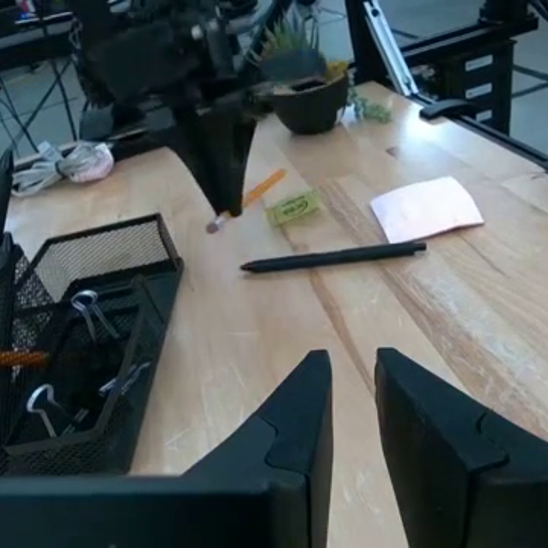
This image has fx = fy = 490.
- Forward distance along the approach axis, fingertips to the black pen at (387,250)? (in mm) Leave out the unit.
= 260
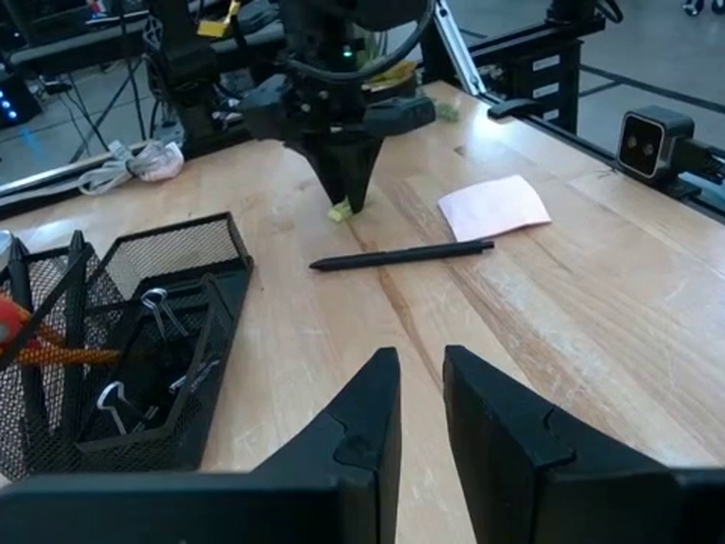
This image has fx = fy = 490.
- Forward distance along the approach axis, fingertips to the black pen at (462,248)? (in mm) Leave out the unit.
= 259
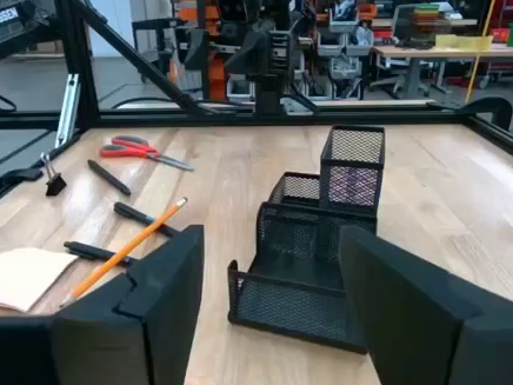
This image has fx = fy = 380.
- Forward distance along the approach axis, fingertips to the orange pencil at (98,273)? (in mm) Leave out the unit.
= 186
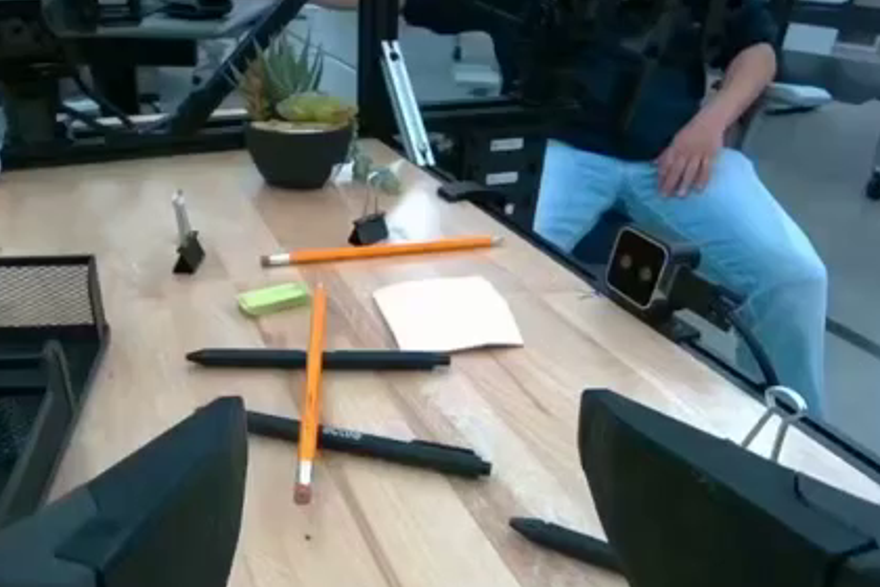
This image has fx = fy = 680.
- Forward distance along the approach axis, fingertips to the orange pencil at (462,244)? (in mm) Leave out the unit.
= 408
